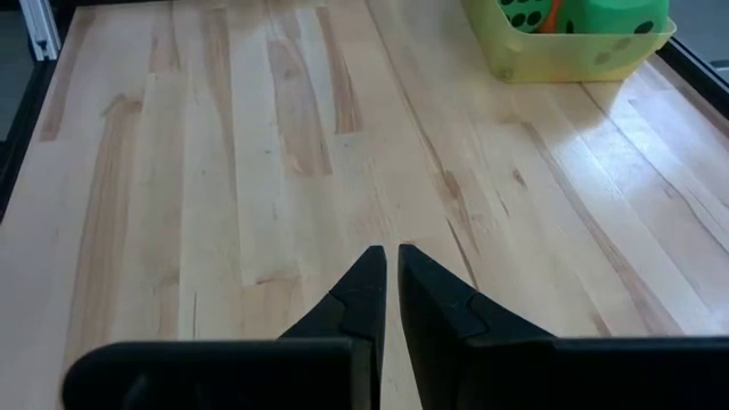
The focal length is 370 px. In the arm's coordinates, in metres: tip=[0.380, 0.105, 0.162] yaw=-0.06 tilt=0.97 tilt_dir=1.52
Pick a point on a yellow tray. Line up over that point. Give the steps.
Yellow tray: at (530, 57)
Spot straight below the gripper: (380, 377)
Gap right in the picture: about 0.166 m
Gap up in the picture: about 0.304 m
Picture right, in the arm's axes = (cos(yaw), sin(yaw)) = (cos(-0.06), sin(-0.06)) = (0.998, -0.060)
Picture up, in the arm's axes = (-sin(yaw), cos(yaw)) = (0.060, 0.998)
Move = gap right * picture right + gap up * picture up = 0.166 * (0.998, -0.060) + 0.304 * (0.060, 0.998) = (0.184, 0.293) m
New position = tip + move = (0.380, 0.105) + (0.184, 0.293) = (0.564, 0.398) m
Distance to move = sqrt(0.184^2 + 0.293^2) = 0.346 m
Lined up already (within 0.02 m)? 0.346 >= 0.02, so no
